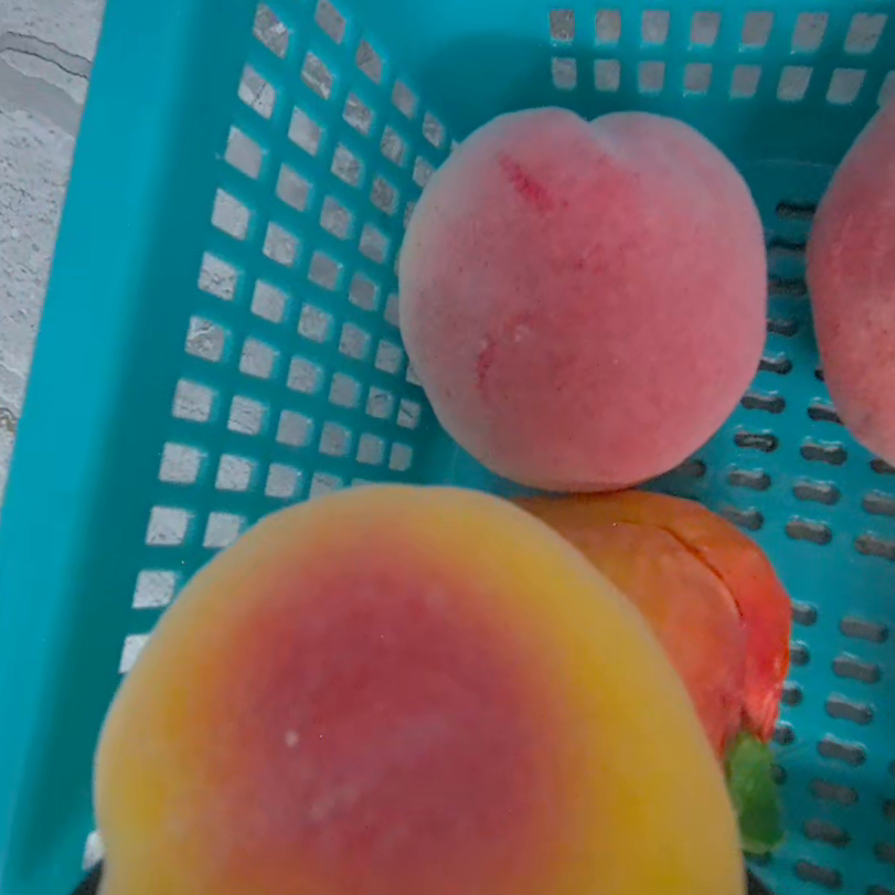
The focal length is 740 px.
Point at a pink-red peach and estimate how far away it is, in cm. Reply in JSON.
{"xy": [586, 245], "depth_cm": 12.4}
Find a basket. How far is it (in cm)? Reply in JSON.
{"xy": [350, 1], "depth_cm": 14.6}
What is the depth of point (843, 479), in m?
0.172
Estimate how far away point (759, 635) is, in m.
0.146
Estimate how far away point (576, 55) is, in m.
0.172
